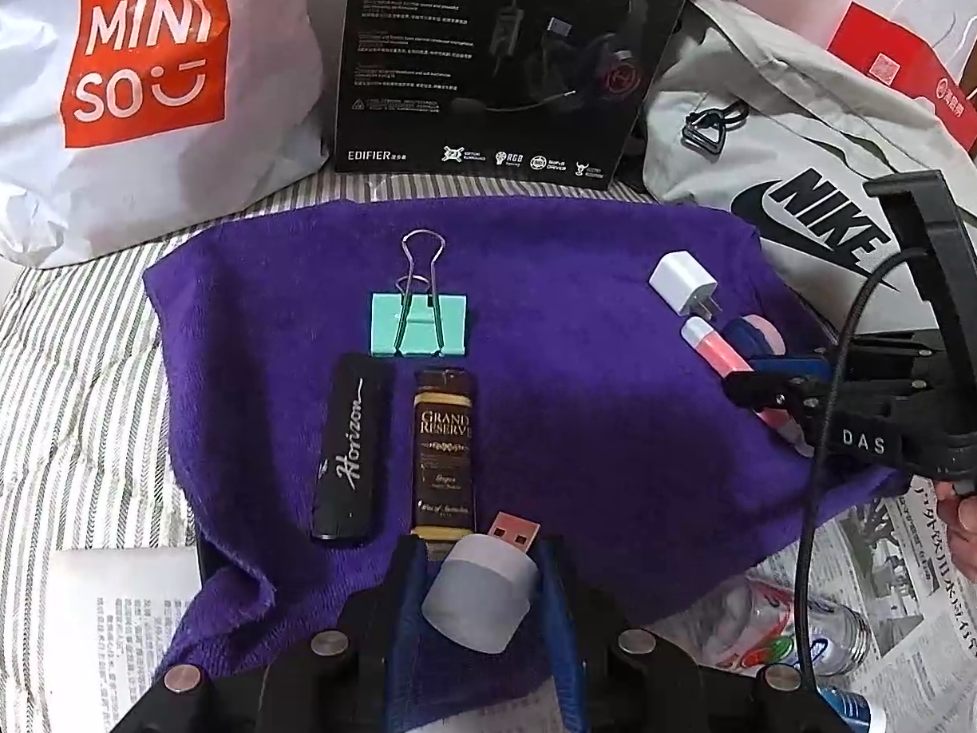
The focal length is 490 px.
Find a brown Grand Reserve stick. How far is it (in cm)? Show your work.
Pixel: (443, 461)
Edges: (413, 463), (472, 463)
Apparent span = 472 - 413 = 59 px
True span ~ 2.1 cm
Distance = focal length * true span / apparent span = 490 * 2.1 / 59 = 17.4 cm
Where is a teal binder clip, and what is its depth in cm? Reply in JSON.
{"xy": [419, 325], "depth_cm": 20.7}
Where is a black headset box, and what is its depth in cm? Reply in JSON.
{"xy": [512, 22], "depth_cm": 21.9}
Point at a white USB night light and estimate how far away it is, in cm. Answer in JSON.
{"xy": [484, 593], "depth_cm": 10.6}
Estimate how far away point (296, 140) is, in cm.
25.0
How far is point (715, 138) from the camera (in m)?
0.28
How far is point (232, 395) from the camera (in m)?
0.17
